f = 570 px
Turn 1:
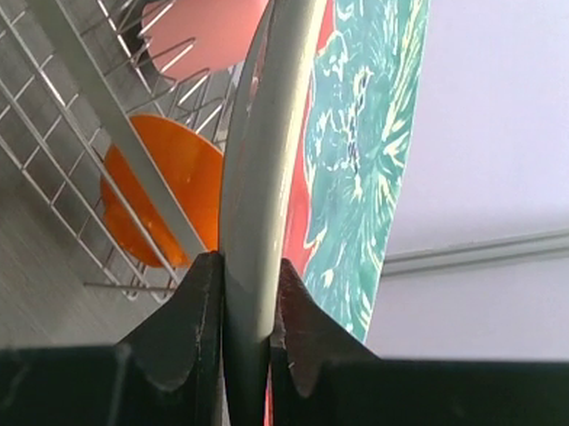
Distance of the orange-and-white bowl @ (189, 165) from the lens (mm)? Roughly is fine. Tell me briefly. The camera is 332 mm from the orange-and-white bowl @ (189, 165).
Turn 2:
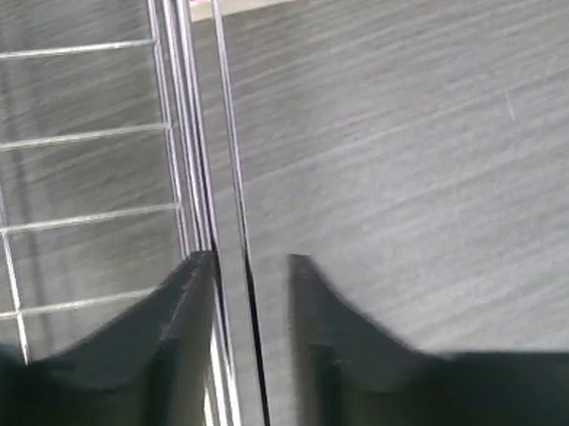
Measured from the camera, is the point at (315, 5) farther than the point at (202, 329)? yep
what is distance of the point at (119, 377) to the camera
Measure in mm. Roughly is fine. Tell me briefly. Approximately 66 mm.
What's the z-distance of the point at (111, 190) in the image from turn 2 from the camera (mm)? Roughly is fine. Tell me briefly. 227 mm.
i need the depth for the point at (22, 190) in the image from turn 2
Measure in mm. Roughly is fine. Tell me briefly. Roughly 222 mm.
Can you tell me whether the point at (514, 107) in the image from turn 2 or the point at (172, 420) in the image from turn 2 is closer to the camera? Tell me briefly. The nearer one is the point at (172, 420) in the image from turn 2.
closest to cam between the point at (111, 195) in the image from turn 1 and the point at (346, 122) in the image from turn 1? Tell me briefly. It looks like the point at (346, 122) in the image from turn 1 is nearer.
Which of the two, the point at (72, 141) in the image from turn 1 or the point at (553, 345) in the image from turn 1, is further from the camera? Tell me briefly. The point at (553, 345) in the image from turn 1 is the more distant one.
